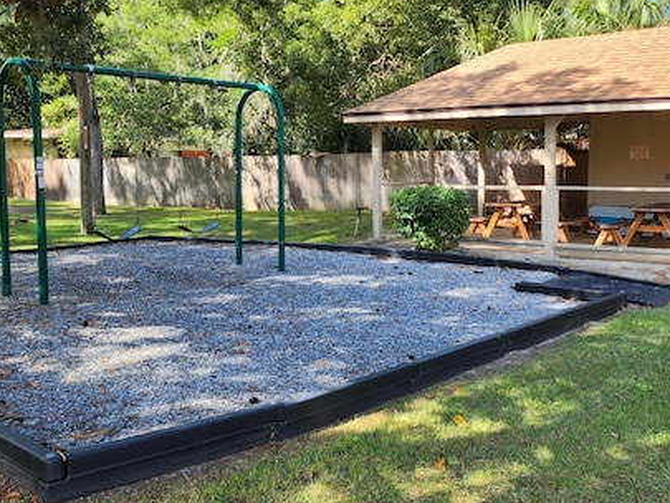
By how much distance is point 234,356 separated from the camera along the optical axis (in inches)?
208

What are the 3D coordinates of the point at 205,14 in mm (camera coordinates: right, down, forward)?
(-4058, -7486, 21338)

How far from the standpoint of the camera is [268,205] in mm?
22110

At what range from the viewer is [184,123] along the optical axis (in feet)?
82.2

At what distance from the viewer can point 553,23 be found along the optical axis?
1614cm

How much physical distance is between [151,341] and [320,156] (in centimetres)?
1528

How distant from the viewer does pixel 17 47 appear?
9.46 m

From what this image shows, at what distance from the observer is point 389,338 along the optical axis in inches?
227

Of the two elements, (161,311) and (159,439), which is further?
(161,311)

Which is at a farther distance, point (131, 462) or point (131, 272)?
point (131, 272)

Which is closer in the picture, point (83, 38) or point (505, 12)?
point (83, 38)

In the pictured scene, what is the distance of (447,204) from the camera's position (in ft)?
34.7

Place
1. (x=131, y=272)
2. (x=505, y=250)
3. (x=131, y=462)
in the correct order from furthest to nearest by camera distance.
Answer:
1. (x=505, y=250)
2. (x=131, y=272)
3. (x=131, y=462)

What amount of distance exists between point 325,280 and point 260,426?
4690mm

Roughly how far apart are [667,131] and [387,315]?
7413mm

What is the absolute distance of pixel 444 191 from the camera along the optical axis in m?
10.8

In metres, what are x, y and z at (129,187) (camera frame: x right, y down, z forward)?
(-7.52, -2.36, 25.38)

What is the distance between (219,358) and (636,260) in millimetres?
7081

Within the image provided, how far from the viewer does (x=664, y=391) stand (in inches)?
172

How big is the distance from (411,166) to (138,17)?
14928 millimetres

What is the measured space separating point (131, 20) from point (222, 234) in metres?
16.7

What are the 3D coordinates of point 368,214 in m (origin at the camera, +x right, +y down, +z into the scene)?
(0.88, -0.99, 17.90)

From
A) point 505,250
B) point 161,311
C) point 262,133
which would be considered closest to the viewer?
point 161,311
